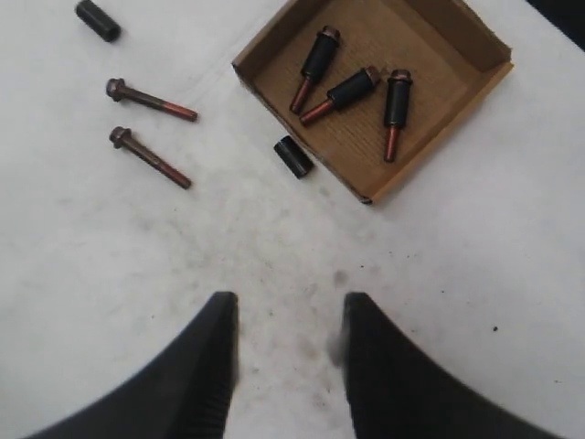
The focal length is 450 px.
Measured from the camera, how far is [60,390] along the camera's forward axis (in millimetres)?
373

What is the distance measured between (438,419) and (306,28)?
0.358m

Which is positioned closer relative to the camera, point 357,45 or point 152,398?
point 152,398

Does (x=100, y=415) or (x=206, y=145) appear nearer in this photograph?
(x=100, y=415)

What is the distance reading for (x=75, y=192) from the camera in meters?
0.379

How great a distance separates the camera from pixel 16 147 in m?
0.382

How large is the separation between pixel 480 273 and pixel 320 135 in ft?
0.569

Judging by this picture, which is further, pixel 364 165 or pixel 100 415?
pixel 364 165

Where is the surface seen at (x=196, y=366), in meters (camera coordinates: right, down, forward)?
(-0.017, 0.029, 0.079)

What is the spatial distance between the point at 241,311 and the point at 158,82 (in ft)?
0.672

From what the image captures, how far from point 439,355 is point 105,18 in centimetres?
38.6

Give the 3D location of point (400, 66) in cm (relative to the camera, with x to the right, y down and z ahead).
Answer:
(8.9, -11.1, 37.5)

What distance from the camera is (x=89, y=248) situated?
0.377m

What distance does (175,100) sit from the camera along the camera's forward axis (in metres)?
0.380

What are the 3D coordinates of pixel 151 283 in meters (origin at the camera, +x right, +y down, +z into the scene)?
(-0.119, 0.070, 0.375)

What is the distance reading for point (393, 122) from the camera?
1.176ft

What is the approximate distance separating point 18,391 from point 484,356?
38.5cm

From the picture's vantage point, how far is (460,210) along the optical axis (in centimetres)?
37.1

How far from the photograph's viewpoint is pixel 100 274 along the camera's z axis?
0.376 metres

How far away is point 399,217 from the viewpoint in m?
0.372

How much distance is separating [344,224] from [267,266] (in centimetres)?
7.3
